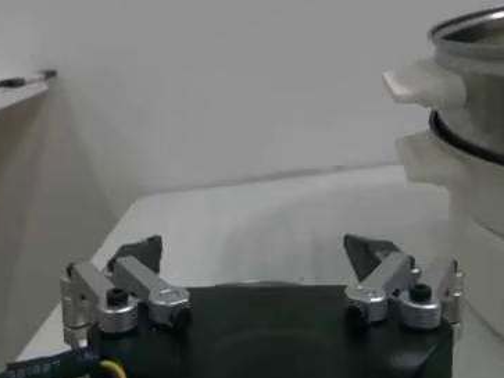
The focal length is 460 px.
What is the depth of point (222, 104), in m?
0.70
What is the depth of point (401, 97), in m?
0.32
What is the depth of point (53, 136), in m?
0.76
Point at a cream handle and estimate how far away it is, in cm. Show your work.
Location: (422, 85)
Opposite edges: (385, 84), (463, 84)
Size in the image = 463 − 385 = 78 px
True size ≈ 5.5 cm
Depth = focal length × true size / size in the image = 460 × 5.5 / 78 = 32.4 cm
